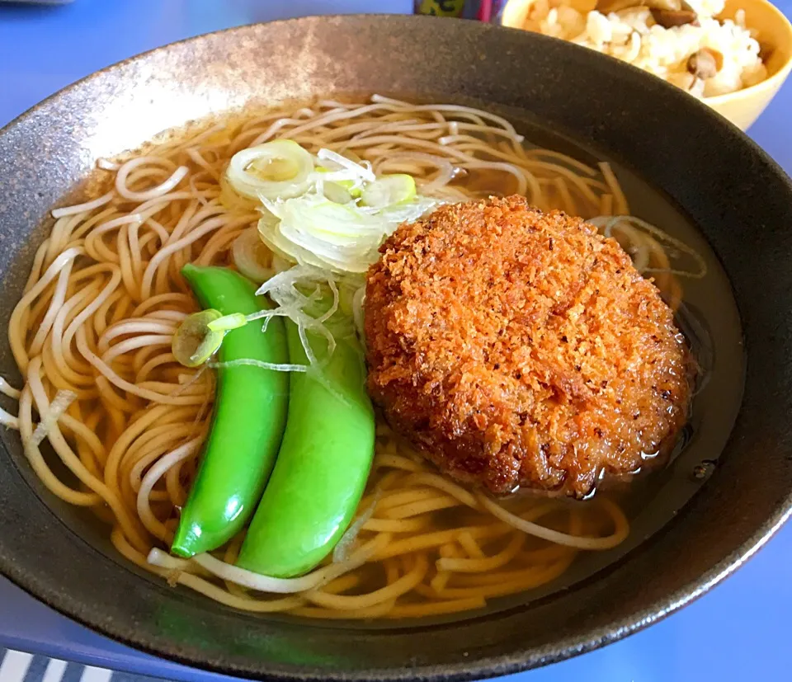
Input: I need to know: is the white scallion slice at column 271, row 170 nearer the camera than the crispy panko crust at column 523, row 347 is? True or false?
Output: False
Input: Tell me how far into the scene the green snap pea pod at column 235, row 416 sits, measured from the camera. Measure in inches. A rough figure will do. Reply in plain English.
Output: In camera coordinates, the green snap pea pod at column 235, row 416 has a depth of 9 in.
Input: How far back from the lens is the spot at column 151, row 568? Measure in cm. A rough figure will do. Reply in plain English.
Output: From where the picture was taken, the spot at column 151, row 568 is about 23 cm away.
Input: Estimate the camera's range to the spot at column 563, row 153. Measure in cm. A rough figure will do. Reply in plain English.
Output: Seen from the camera, the spot at column 563, row 153 lies at a depth of 32 cm.
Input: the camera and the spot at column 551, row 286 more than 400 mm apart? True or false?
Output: False
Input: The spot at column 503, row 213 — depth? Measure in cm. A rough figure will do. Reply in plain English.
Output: The depth of the spot at column 503, row 213 is 26 cm.
